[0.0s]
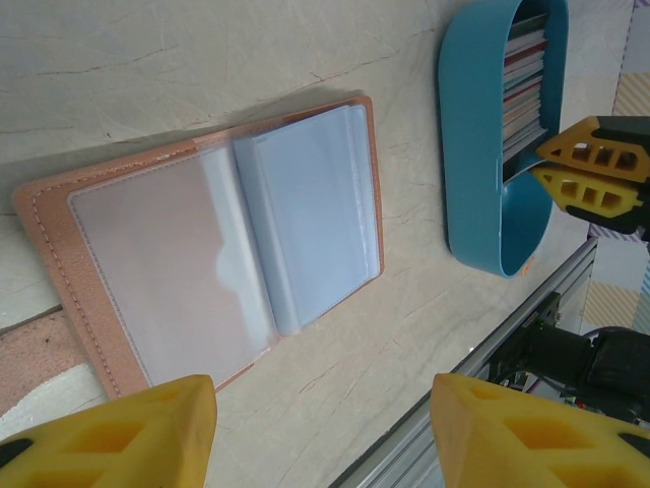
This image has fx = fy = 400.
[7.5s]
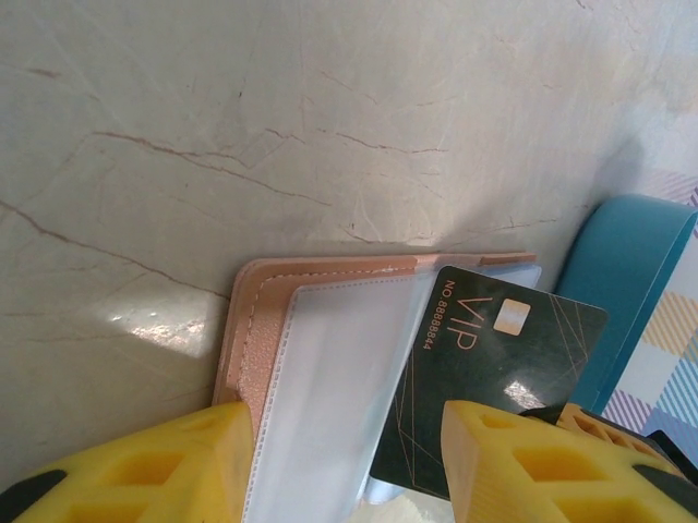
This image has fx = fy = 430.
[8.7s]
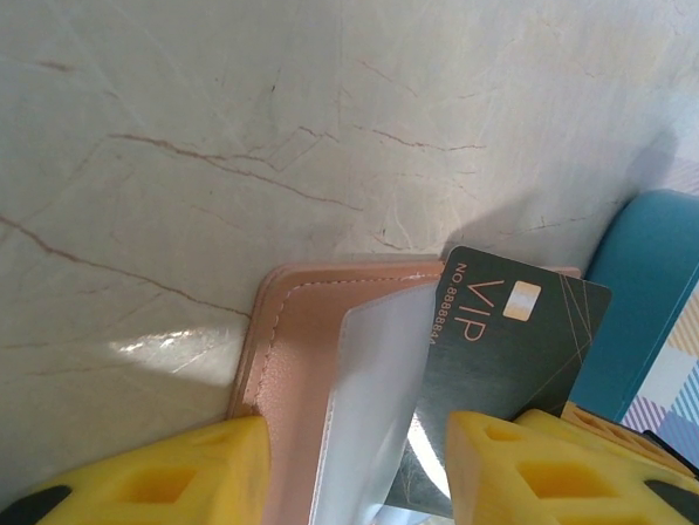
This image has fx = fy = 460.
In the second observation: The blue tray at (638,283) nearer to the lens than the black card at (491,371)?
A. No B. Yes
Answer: A
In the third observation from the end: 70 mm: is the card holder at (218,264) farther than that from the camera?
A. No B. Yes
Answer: B
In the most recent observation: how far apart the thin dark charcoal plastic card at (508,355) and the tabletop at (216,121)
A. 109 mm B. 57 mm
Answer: A
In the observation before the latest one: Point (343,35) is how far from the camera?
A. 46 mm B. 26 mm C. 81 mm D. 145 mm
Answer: C
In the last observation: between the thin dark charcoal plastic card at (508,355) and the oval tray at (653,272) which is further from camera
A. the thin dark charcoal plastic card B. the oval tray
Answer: B
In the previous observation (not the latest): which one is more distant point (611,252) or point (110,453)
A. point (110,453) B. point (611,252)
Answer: B
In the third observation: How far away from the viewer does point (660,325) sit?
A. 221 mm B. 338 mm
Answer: A
